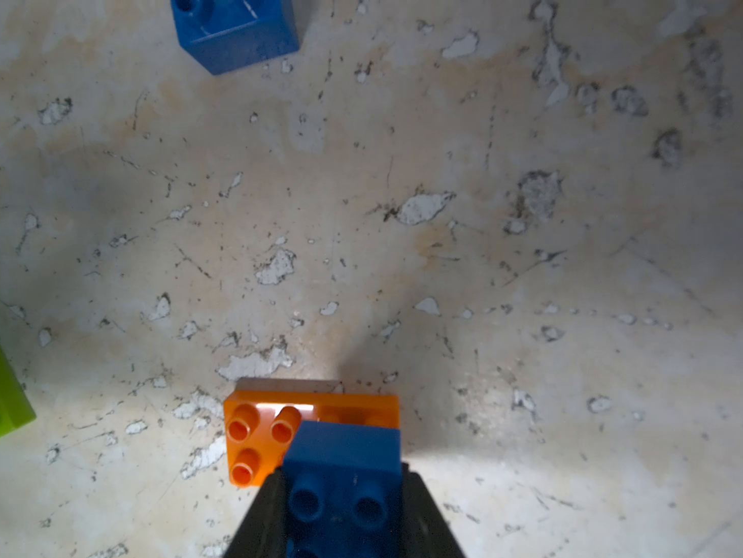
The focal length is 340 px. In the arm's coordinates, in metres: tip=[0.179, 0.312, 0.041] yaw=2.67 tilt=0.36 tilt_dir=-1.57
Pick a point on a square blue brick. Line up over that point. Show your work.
Square blue brick: at (344, 507)
Spot straight below the gripper: (333, 492)
Error right in the image ≈ 0.005 m
Error up in the image ≈ 0.006 m (measured in the arm's xy plane; from this camera angle, the point appears below the landing spot)
Image right, in the arm's axes = (cos(yaw), sin(yaw)) = (cos(2.67), sin(2.67)) = (-0.891, 0.454)
Image up, in the arm's axes = (-sin(yaw), cos(yaw)) = (-0.454, -0.891)
Move = error right × image right + error up × image up = 0.005 × (-0.891, 0.454) + 0.006 × (-0.454, -0.891) = (-0.007, -0.003) m
New position = tip + move = (0.179, 0.312) + (-0.007, -0.003) = (0.172, 0.309) m
Length of the move = √((-0.007)² + (-0.003)²) = 0.008 m
Lined up to begin with (within 0.02 m)? 0.008 < 0.02, so yes
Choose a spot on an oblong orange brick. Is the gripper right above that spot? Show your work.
Oblong orange brick: at (252, 438)
Spot straight below the gripper: (333, 492)
Error right in the image ≈ -0.031 m
Error up in the image ≈ 0.001 m
Image right, in the arm's axes = (cos(yaw), sin(yaw)) = (cos(2.67), sin(2.67)) = (-0.891, 0.454)
Image up, in the arm's axes = (-sin(yaw), cos(yaw)) = (-0.454, -0.891)
Move = error right × image right + error up × image up = -0.031 × (-0.891, 0.454) + 0.001 × (-0.454, -0.891) = (0.027, -0.015) m
New position = tip + move = (0.179, 0.312) + (0.027, -0.015) = (0.206, 0.297) m
Length of the move = √(0.027² + (-0.015)²) = 0.031 m
Lined up (within 0.02 m)? 0.031 ≥ 0.02, so no
